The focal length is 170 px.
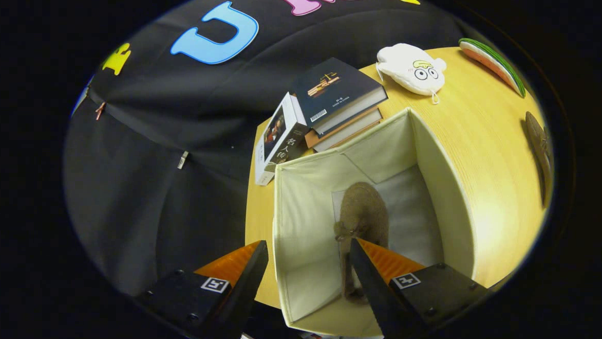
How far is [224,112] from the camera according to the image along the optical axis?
0.691 metres

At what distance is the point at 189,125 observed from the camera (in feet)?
2.246

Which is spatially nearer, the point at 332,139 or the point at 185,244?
the point at 332,139

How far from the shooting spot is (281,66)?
0.539 meters

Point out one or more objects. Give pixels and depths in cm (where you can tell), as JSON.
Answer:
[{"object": "storage box", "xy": [305, 204], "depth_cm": 25.7}, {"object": "shoe", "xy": [364, 215]}]

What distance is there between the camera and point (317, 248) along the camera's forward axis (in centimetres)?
23.8

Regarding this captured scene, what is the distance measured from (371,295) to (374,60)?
78.5 cm

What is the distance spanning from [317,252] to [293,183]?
0.130 metres

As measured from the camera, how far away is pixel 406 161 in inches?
9.17

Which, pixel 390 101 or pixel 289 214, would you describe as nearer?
pixel 289 214

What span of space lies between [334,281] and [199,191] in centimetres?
78.6

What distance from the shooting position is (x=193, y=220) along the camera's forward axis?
0.662m

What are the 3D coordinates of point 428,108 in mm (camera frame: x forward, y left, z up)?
(278, -287, 165)

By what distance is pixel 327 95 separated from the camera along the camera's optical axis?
32.0 cm

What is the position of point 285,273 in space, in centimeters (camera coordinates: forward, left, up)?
(17.2, 2.1, -14.9)

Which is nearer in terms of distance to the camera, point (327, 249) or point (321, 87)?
point (327, 249)

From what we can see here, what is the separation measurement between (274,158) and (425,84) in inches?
16.94

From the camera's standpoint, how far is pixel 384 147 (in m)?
0.200
